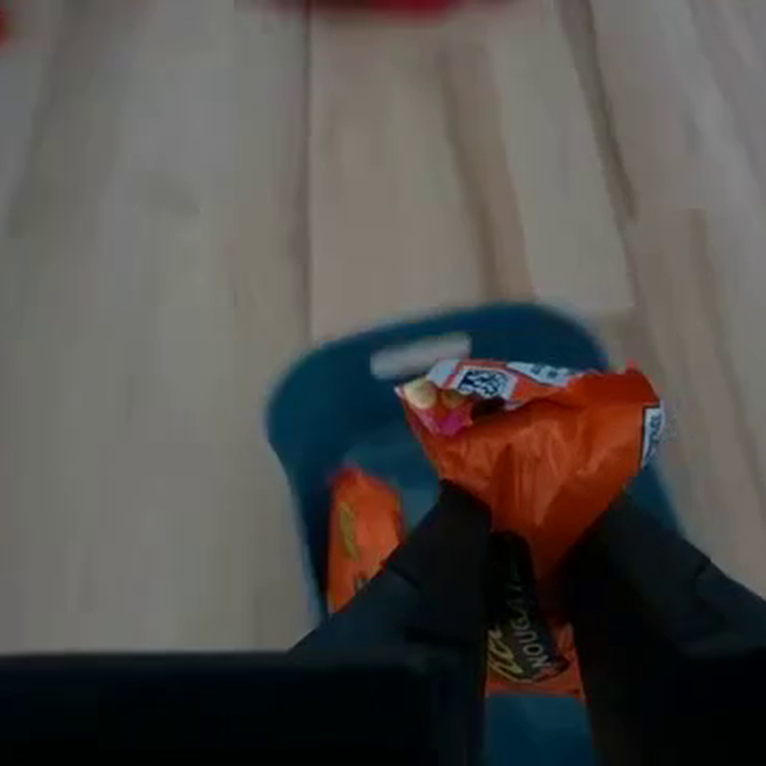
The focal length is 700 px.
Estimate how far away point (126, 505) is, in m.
0.250
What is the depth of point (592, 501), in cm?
9.2
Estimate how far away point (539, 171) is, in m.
0.320
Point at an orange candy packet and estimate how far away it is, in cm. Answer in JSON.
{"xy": [535, 433], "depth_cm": 9.2}
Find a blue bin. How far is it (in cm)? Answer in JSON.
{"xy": [337, 418], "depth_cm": 23.7}
